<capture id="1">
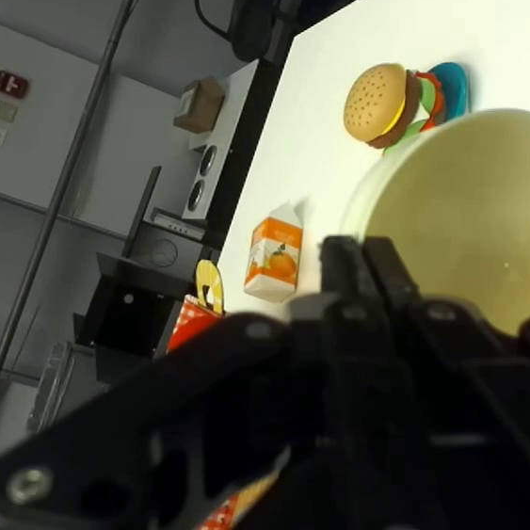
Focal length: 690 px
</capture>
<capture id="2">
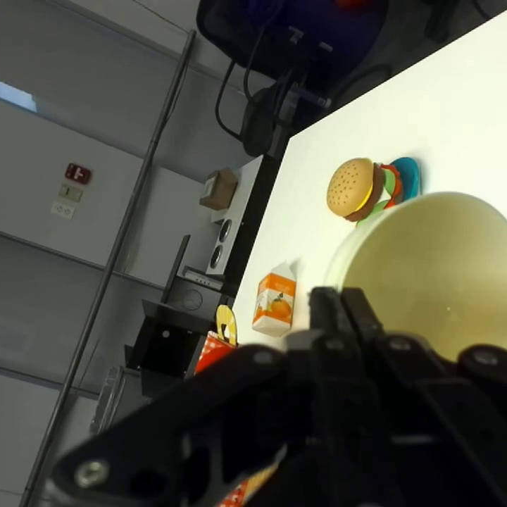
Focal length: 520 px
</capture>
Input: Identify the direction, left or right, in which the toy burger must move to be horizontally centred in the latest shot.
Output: Left
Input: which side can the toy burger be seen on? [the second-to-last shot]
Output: Right
